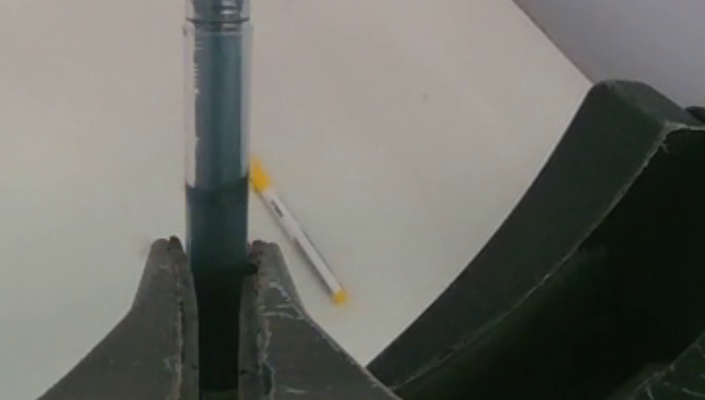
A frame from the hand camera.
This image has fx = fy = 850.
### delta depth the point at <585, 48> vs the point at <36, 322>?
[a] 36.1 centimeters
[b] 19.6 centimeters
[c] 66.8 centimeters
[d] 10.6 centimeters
a

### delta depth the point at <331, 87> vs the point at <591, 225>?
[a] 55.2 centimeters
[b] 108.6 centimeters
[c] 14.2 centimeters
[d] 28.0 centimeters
a

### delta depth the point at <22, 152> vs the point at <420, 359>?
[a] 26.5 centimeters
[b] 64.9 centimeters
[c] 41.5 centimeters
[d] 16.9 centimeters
c

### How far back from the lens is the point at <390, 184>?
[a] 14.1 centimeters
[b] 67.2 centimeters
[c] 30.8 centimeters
b

